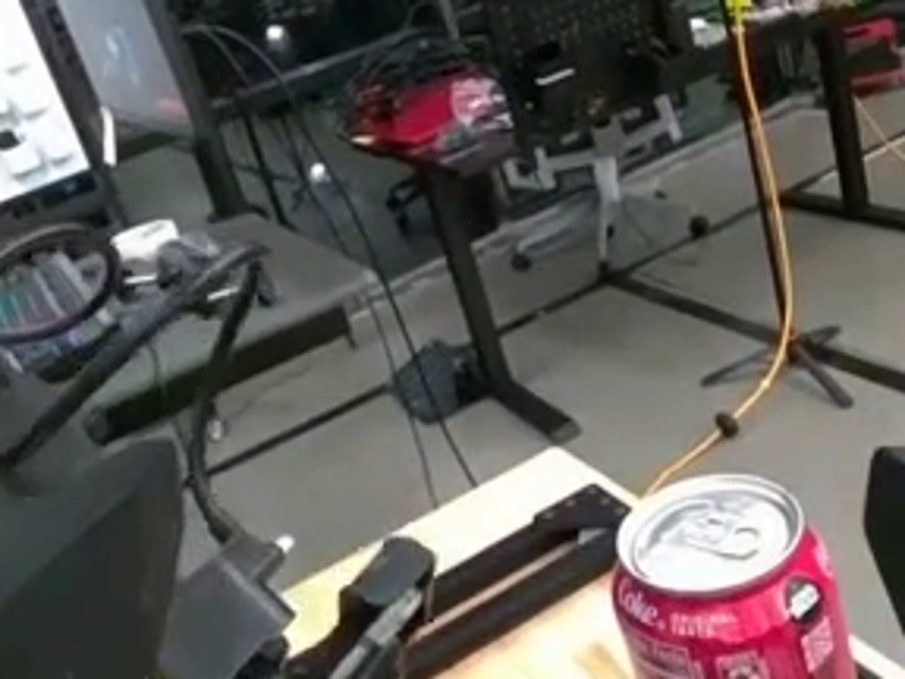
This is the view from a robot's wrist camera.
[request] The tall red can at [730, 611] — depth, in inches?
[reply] Its depth is about 10.8 in.
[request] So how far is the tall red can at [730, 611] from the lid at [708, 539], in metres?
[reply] Roughly 0.025 m.
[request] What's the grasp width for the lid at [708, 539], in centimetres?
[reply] Somewhere near 5.2 cm.
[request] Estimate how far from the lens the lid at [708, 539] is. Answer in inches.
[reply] Approximately 11.6 in.
